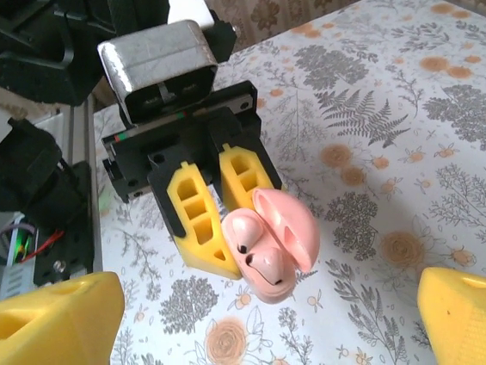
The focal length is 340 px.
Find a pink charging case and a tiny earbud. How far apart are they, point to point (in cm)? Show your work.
Pink charging case: pixel (273, 240), depth: about 16.1 cm
Tiny earbud: pixel (267, 262), depth: about 15.0 cm
Offset across the image: about 0.7 cm
Depth offset = 16.1 - 15.0 = 1.1 cm
Straight-line distance = sqrt(offset across the image^2 + depth offset^2) = sqrt(0.7^2 + 1.1^2) = 1.3 cm
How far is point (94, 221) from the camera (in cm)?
45.6
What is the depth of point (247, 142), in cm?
19.1
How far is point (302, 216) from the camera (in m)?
0.154
